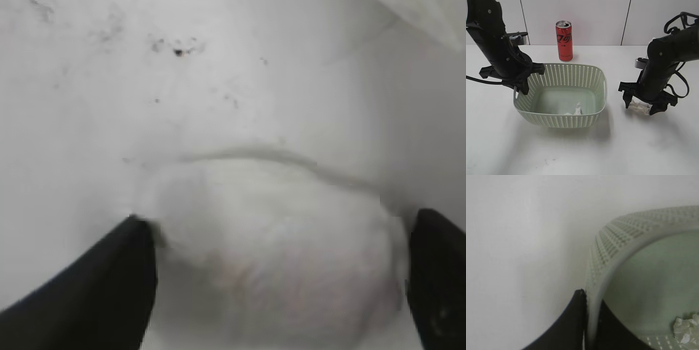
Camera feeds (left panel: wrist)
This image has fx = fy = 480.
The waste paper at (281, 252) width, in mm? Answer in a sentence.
Side to side, the width of the waste paper at (281, 252) is about 60 millimeters.
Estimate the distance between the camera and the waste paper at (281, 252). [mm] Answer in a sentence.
The waste paper at (281, 252) appears at a camera distance of 111 millimeters.
